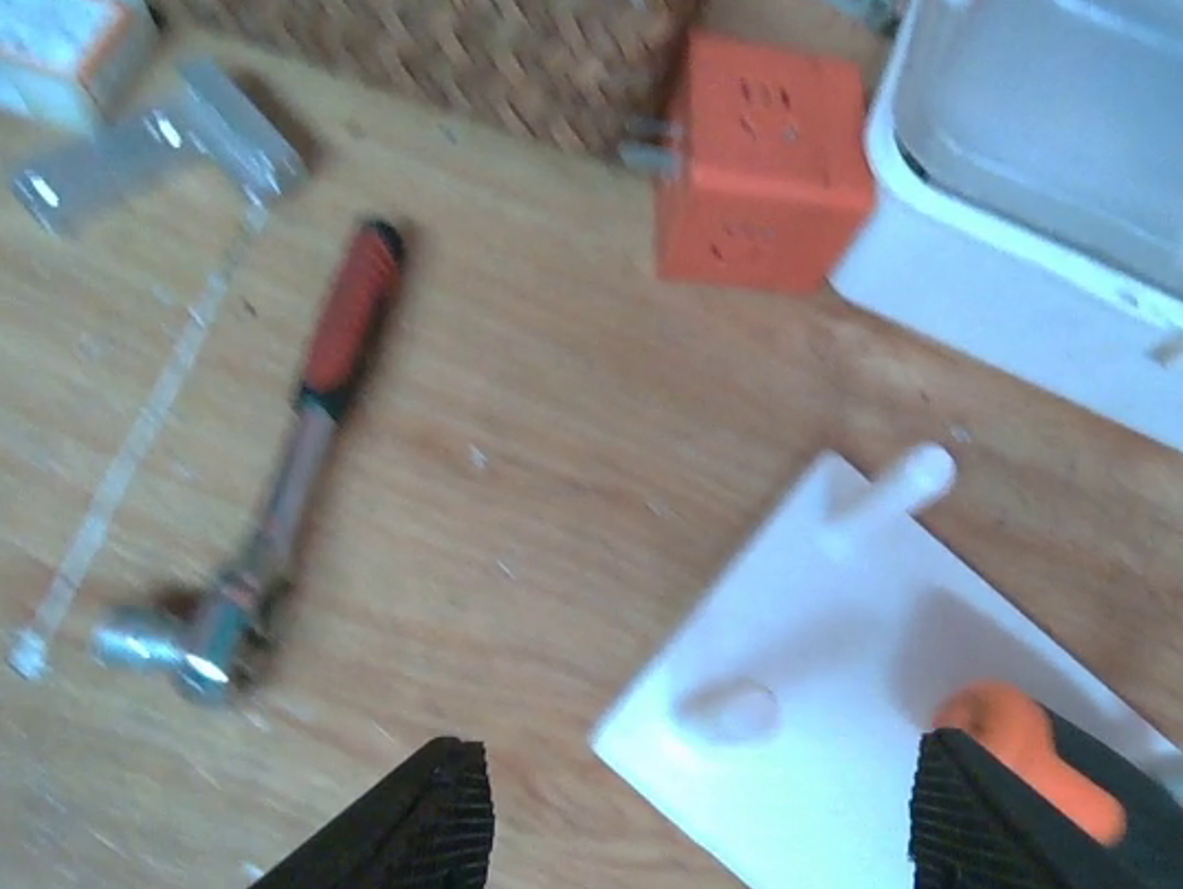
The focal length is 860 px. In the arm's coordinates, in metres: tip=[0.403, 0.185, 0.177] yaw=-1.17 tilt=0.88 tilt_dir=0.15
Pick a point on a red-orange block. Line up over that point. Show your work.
Red-orange block: at (759, 157)
Where the gripper would land: (555, 798)
Gap right in the image ≈ 0.044 m
Gap up in the image ≈ 0.180 m
Image right, in the arm's axes = (cos(yaw), sin(yaw)) = (cos(-1.17), sin(-1.17)) = (0.390, -0.921)
Image up, in the arm's axes = (-sin(yaw), cos(yaw)) = (0.921, 0.390)
Move = gap right * image right + gap up * image up = 0.044 * (0.390, -0.921) + 0.180 * (0.921, 0.390) = (0.183, 0.030) m
New position = tip + move = (0.403, 0.185) + (0.183, 0.030) = (0.586, 0.215) m
Distance to move = sqrt(0.183^2 + 0.030^2) = 0.185 m
Lined up before moving (within 0.02 m)? 0.185 >= 0.02, so no
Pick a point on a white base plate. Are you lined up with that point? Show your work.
White base plate: at (858, 703)
Where the gripper would land: (555, 798)
Gap right in the image ≈ 0.087 m
Gap up in the image ≈ 0.027 m
Image right, in the arm's axes = (cos(yaw), sin(yaw)) = (cos(-1.17), sin(-1.17)) = (0.390, -0.921)
Image up, in the arm's axes = (-sin(yaw), cos(yaw)) = (0.921, 0.390)
Move = gap right * image right + gap up * image up = 0.087 * (0.390, -0.921) + 0.027 * (0.921, 0.390) = (0.059, -0.070) m
New position = tip + move = (0.403, 0.185) + (0.059, -0.070) = (0.462, 0.115) m
Distance to move = sqrt(0.059^2 + (-0.070)^2) = 0.092 m
Lined up (within 0.02 m)? 0.092 >= 0.02, so no
